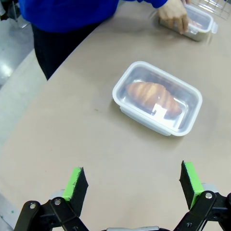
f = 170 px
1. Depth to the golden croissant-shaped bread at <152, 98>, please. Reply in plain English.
Its depth is about 398 mm.
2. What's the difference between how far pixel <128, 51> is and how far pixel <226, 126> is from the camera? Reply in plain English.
89 mm behind.
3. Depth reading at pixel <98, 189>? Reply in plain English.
Approximately 359 mm.
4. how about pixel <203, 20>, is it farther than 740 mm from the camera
no
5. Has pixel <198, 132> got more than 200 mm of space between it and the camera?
yes
